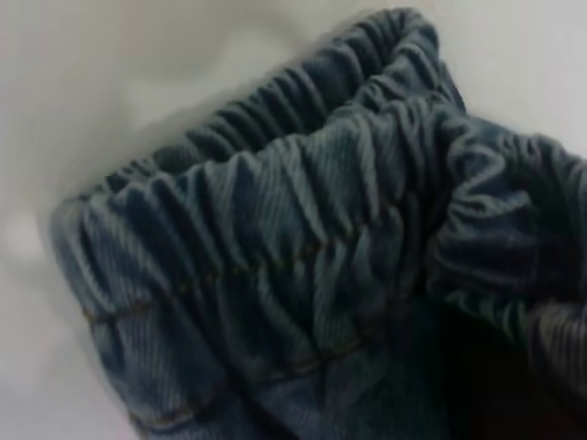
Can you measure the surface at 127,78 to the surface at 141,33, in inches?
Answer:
0.4 inches
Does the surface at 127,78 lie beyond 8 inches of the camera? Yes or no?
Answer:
no
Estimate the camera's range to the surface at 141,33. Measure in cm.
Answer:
11.9 centimetres
